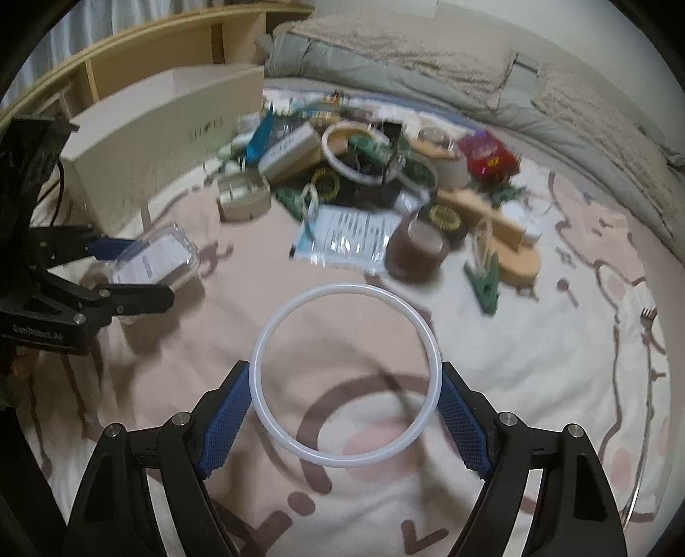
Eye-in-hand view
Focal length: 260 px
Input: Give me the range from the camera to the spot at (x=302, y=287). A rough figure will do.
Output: 18 centimetres
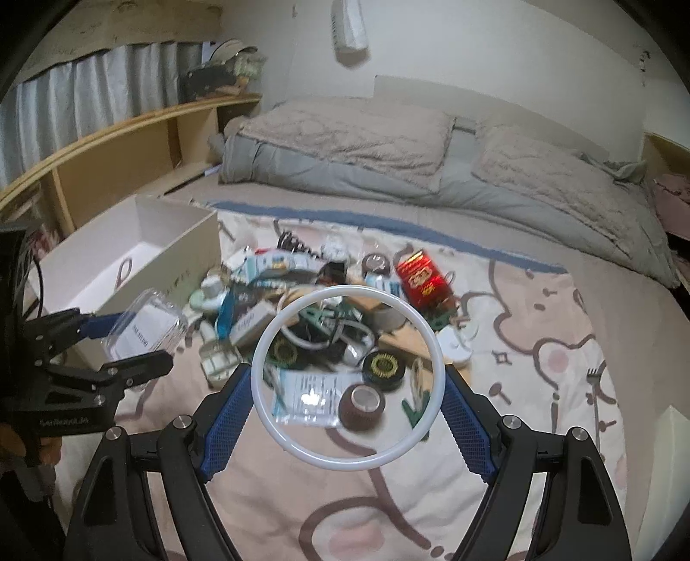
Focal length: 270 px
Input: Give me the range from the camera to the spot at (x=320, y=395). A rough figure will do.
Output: 26 centimetres
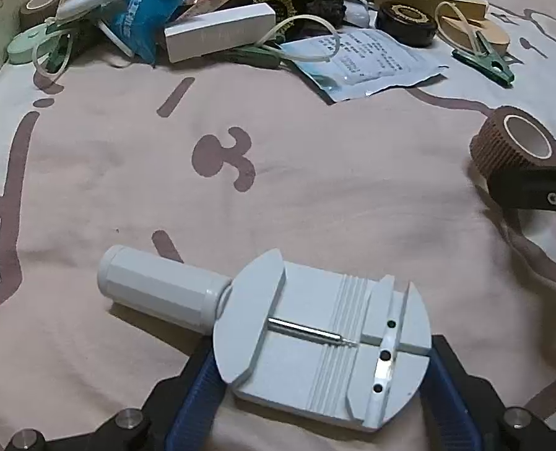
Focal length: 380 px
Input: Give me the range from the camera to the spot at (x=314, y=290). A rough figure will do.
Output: 10 centimetres
